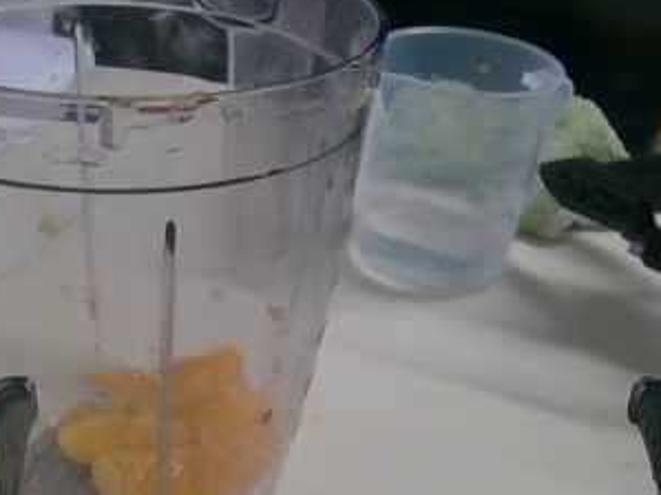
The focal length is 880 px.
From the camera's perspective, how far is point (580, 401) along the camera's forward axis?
1.253 ft

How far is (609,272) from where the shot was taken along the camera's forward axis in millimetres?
485

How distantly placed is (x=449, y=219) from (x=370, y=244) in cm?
4.6

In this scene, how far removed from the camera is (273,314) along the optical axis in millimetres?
216

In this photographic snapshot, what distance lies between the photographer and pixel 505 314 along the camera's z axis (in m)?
0.435

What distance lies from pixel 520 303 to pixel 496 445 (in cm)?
11.4

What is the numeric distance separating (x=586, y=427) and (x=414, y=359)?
0.257 ft

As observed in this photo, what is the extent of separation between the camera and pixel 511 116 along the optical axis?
1.339 feet

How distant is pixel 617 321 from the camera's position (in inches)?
17.46

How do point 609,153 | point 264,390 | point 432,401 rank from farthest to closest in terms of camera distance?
point 609,153 > point 432,401 > point 264,390

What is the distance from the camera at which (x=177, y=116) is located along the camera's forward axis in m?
0.164

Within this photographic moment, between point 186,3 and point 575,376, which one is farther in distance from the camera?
point 575,376

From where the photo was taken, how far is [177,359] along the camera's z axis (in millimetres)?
203

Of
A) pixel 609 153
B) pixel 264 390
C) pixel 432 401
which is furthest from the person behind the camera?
pixel 609 153

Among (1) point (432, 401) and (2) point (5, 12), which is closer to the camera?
(2) point (5, 12)

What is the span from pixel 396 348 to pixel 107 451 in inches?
8.12

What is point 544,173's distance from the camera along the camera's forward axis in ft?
1.535

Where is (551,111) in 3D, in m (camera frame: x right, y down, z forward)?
(0.101, -0.062, 0.421)

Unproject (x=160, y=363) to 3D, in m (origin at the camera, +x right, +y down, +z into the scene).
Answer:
(-0.040, 0.027, 0.201)

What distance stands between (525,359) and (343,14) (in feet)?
0.738

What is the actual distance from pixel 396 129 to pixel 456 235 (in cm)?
5.8

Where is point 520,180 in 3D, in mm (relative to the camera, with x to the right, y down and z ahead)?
(88, -31, 423)
